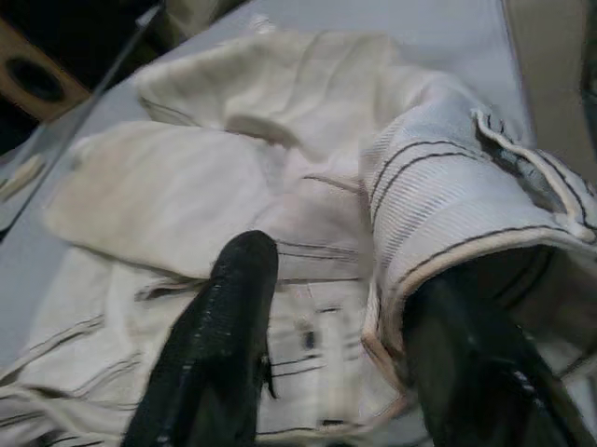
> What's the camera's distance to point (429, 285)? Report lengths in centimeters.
About 6.8 centimeters.
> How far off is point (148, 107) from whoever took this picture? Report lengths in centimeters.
It's about 37.9 centimeters away.
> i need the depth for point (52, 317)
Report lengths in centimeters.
Looks like 32.9 centimeters.
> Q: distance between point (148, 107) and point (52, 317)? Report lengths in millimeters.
Around 214 millimeters.
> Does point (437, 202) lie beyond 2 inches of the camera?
yes
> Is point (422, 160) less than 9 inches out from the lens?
yes
